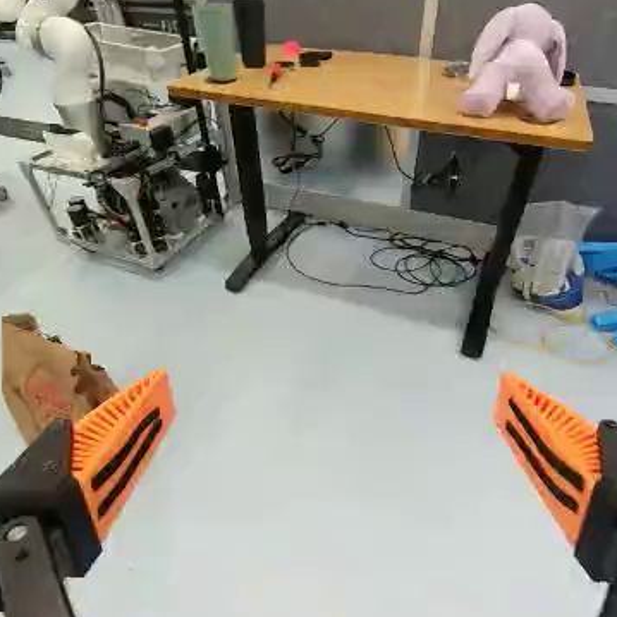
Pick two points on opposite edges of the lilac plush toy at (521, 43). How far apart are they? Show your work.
Real size ≈ 21.9 cm
Edges: (516, 101), (526, 3)
Apparent size = sqrt((526 - 516)^2 + (101 - 3)^2) = 99 px
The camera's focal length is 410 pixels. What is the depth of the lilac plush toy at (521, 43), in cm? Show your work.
Distance from the camera = focal length * real size / apparent size = 410 * 21.9 / 99 = 90.7 cm
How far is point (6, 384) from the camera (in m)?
1.005
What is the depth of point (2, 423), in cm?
110.8
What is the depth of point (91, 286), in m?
1.550
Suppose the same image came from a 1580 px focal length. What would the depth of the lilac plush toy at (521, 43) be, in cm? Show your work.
Distance from the camera = focal length * real size / apparent size = 1580 * 21.9 / 99 = 349.5 cm
